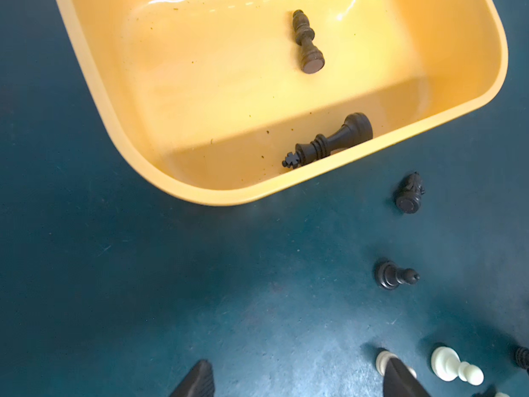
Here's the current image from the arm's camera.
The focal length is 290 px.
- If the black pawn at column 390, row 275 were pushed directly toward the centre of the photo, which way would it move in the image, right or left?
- left
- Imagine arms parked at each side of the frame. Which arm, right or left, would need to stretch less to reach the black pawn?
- right
